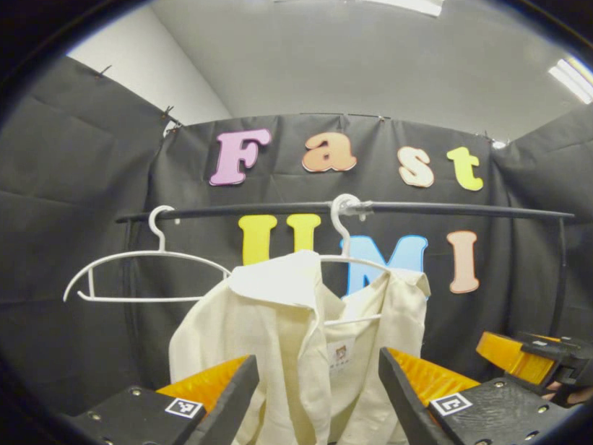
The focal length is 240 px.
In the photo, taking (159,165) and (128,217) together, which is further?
(159,165)

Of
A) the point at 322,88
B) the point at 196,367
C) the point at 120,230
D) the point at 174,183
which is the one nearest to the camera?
the point at 196,367

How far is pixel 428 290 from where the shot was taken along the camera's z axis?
0.340m

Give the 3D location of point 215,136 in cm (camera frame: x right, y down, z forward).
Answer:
(-42.7, -51.9, 108.6)

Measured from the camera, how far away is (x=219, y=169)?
3.382ft

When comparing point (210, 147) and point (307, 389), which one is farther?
point (210, 147)

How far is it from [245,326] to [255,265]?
78 millimetres

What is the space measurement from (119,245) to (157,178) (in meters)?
0.440

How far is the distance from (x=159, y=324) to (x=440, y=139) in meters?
1.802

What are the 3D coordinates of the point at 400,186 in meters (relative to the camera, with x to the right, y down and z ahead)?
(0.471, -0.194, 0.969)

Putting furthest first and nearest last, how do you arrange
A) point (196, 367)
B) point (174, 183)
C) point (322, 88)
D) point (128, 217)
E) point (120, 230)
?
point (322, 88) > point (174, 183) > point (120, 230) > point (128, 217) > point (196, 367)

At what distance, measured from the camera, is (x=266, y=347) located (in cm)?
21.0

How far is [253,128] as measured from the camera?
1089 millimetres

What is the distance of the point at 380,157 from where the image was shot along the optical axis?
1.016 metres

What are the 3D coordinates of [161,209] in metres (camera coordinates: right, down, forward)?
(-0.271, -0.036, 0.407)

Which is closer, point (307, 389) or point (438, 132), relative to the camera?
point (307, 389)

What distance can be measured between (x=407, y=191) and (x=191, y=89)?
88.62 inches

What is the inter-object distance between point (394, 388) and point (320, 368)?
0.184 meters

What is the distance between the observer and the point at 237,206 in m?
0.380

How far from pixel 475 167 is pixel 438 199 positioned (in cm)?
36.8

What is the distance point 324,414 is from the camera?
229 mm

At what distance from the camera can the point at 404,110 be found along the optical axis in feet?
7.761

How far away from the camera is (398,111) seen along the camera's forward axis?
2.419 meters
